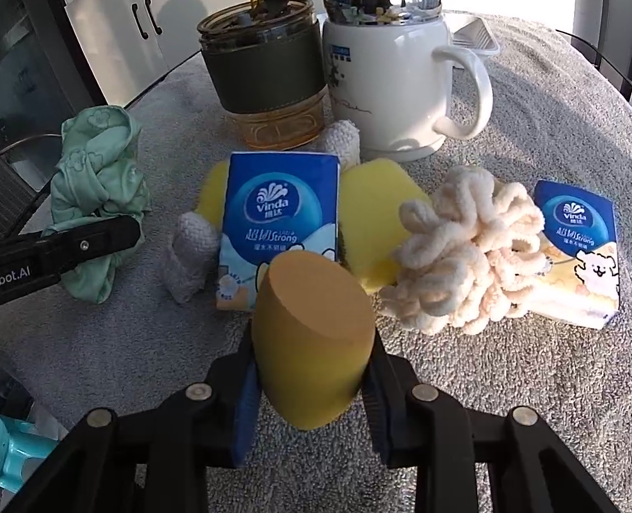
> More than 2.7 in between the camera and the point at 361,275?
yes
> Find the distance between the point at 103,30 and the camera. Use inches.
I'd estimate 31.4 in.
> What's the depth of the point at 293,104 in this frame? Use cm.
Depth: 22.4 cm.
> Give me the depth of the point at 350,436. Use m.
About 0.128 m from the camera.
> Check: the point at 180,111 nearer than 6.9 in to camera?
no
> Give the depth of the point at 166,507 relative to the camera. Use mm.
The camera is 44 mm from the point at 166,507.
